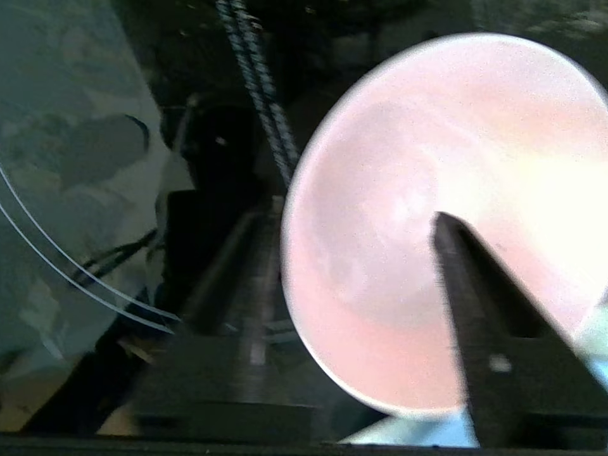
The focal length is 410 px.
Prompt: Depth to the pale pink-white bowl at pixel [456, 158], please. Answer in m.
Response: 0.163 metres

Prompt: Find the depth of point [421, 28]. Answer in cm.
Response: 15.5 centimetres

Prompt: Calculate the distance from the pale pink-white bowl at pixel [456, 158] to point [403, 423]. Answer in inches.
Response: 4.7 inches

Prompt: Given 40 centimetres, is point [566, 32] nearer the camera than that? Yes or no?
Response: Yes

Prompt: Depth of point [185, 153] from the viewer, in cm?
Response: 14.4 centimetres

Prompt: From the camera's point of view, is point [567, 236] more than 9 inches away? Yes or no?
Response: No

